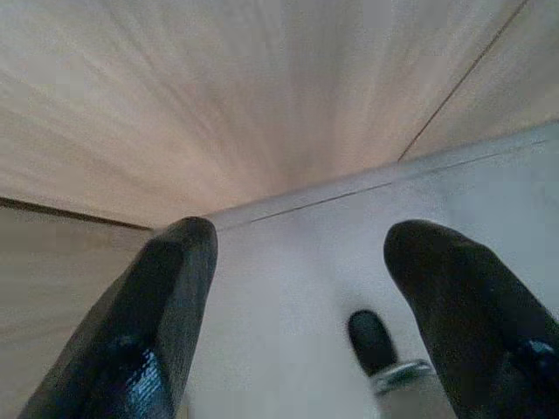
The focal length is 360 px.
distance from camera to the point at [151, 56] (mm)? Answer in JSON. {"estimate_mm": 202}
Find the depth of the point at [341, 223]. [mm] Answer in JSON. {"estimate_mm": 683}
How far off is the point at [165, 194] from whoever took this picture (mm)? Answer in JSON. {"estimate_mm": 468}
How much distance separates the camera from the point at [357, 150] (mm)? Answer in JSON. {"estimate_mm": 512}
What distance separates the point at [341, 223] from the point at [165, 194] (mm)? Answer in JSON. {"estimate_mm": 349}
